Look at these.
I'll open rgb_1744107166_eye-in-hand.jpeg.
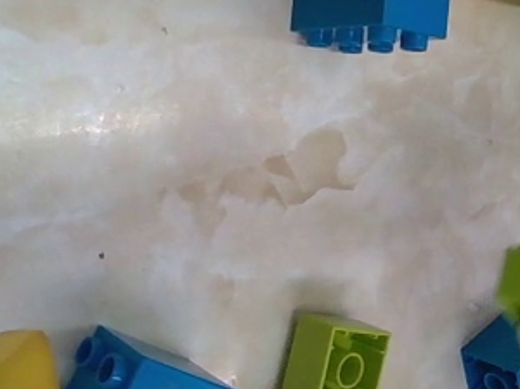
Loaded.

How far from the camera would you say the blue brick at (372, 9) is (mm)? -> 214 millimetres
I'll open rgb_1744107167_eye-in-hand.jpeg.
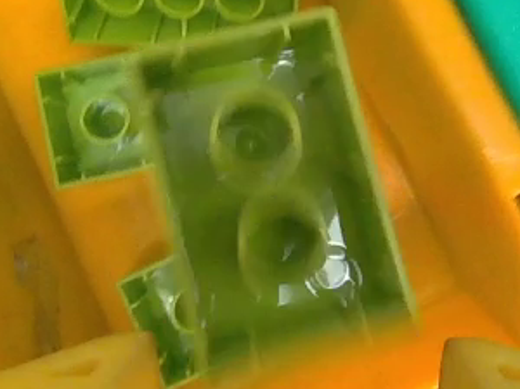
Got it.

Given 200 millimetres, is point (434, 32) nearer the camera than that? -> Yes
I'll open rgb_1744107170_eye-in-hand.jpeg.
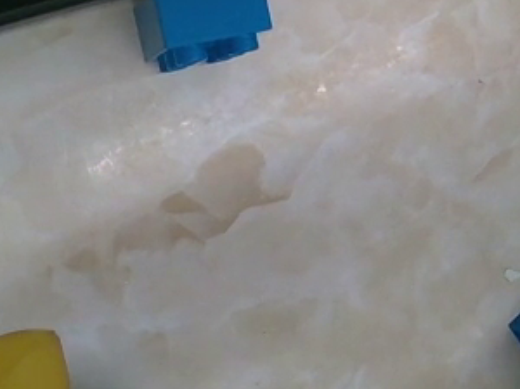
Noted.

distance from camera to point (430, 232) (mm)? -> 270 millimetres
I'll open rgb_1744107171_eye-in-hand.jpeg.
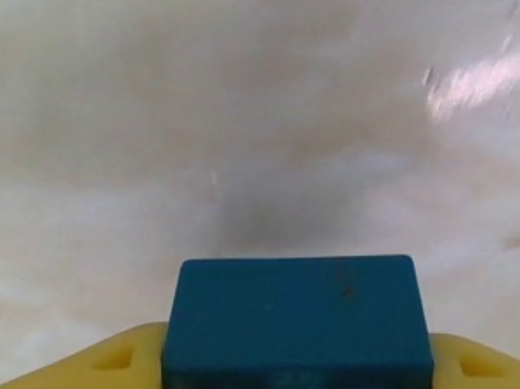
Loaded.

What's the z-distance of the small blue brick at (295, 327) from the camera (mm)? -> 83 millimetres
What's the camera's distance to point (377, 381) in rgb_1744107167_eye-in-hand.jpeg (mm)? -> 173 millimetres
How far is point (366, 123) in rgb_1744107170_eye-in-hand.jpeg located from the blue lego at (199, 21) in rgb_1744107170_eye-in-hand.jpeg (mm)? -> 92 millimetres
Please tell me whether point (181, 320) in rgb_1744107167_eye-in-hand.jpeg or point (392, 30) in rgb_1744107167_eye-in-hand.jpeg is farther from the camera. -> Point (181, 320) in rgb_1744107167_eye-in-hand.jpeg
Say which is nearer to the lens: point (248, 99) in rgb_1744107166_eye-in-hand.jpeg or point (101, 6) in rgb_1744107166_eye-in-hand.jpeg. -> Point (101, 6) in rgb_1744107166_eye-in-hand.jpeg
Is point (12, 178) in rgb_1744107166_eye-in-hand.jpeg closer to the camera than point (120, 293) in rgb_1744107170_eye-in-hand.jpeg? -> Yes
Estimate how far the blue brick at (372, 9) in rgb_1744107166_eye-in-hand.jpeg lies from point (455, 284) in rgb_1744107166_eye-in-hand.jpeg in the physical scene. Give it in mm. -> 161 millimetres
